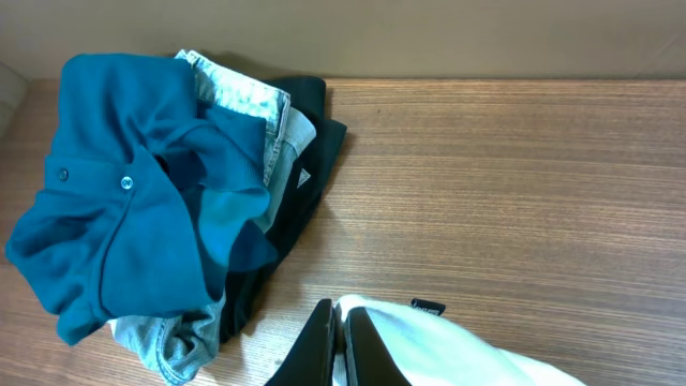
From where the picture was taken, the point at <288, 76> is about 0.440 m away.
As far as I can tell, the point at <654, 91> is 0.346 m from the camera.
From the viewpoint of this photo, the point at <595, 369> is 0.274 m away.
The point at <664, 368> lies at roughly 0.267 m from the camera.
The distance between the lens and the point at <139, 279> is 0.247 m.
The actual distance between the point at <654, 91> and the point at <599, 151> is close to 0.089 m.
Straight-line distance, the point at <414, 217> to the point at <664, 368>: 0.225 m.
The scene depth at the point at <599, 151> is 0.336 m.
